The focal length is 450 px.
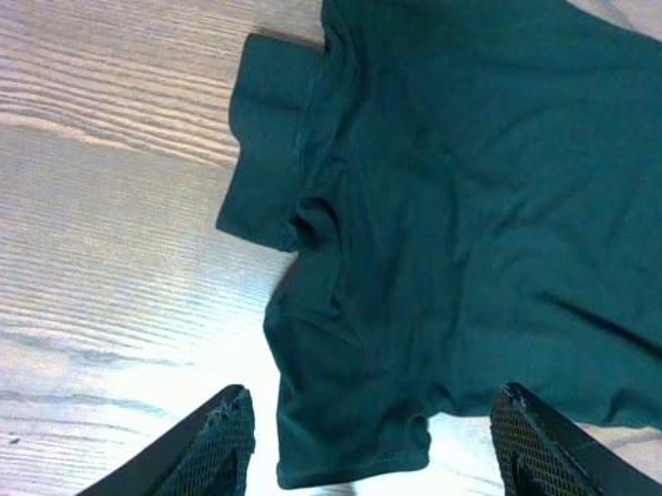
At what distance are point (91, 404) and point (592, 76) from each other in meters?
0.582

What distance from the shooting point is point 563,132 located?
1.411 ft

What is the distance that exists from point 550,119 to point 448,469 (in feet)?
1.199

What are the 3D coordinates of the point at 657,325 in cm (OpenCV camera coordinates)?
(33.5, 8.0, 42.8)

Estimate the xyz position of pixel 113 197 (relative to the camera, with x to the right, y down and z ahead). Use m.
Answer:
(-0.200, -0.047, 0.435)

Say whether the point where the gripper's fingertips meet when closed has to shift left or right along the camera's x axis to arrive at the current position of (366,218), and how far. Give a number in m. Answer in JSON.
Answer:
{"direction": "right", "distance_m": 0.026}

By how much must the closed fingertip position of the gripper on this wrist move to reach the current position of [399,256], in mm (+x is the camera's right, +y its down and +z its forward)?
(58, -25, 333)

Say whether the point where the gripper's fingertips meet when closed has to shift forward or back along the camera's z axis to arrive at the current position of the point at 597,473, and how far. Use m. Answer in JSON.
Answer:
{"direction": "back", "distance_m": 0.040}

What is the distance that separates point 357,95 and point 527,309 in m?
0.267

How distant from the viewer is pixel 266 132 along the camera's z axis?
41.3 centimetres

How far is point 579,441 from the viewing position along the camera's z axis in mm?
63

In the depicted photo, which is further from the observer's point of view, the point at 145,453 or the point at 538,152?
the point at 538,152

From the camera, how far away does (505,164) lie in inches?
16.95

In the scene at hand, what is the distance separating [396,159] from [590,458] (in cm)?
38.7

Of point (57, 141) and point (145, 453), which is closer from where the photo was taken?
point (145, 453)

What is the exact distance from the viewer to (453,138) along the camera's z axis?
1.410 feet

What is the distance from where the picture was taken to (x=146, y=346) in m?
0.435

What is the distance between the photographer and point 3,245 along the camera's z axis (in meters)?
0.435

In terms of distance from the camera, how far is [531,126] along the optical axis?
1.411 ft

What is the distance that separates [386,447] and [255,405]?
13.1 cm

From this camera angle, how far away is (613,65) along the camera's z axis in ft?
1.405

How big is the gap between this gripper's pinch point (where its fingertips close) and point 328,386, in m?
0.346

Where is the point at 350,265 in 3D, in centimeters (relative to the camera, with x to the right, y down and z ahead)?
(2.0, 1.6, 42.5)

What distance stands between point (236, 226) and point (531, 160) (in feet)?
0.968
